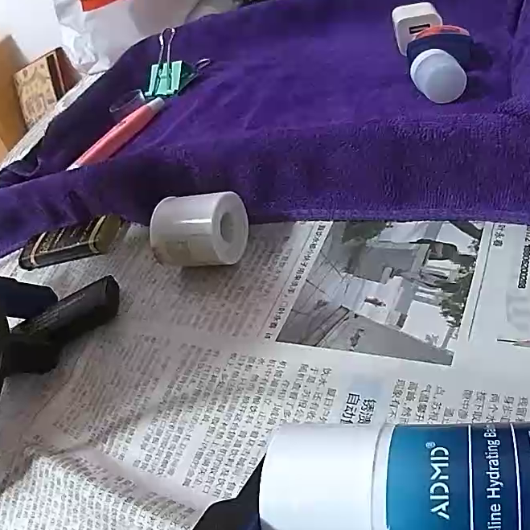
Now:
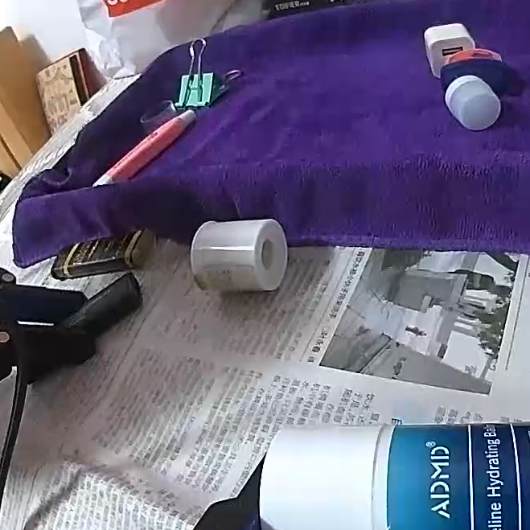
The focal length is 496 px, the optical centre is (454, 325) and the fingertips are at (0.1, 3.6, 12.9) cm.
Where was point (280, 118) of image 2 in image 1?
[247, 100]
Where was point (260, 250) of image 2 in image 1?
[219, 223]
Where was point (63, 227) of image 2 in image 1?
[32, 216]
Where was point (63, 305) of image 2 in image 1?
[33, 301]
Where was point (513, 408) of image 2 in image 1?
[477, 380]
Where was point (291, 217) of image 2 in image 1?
[253, 192]
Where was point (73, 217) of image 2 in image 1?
[41, 205]
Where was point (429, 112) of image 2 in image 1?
[395, 88]
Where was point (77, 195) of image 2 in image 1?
[45, 181]
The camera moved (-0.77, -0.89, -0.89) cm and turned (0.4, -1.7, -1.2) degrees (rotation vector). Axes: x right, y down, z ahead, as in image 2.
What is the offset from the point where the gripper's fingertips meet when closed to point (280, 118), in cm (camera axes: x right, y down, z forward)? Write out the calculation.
Same point in image 1: (247, 100)
Lens distortion: too large to triangulate
Depth by eye ≈ 26.9 cm
Right of the camera ≈ -10.5 cm
Down from the camera ≈ -12.5 cm
From the fingertips = (right, down, depth) - fingertips = (-10.5, -12.5, 26.9) - (0.1, 3.6, 12.9) = (-10.6, -16.1, 14.0) cm
Between the fingers? no
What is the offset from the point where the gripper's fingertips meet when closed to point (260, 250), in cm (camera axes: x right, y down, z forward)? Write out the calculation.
Same point in image 1: (219, 223)
Lens distortion: too large to triangulate
Depth by eye ≈ 17.5 cm
Right of the camera ≈ -7.3 cm
Down from the camera ≈ -2.8 cm
From the fingertips = (right, down, depth) - fingertips = (-7.3, -2.8, 17.5) - (0.1, 3.6, 12.9) = (-7.4, -6.4, 4.6) cm
Between the fingers? no
